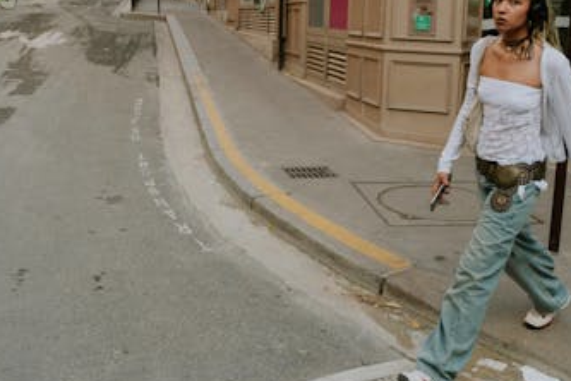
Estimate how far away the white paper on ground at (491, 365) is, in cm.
389.8
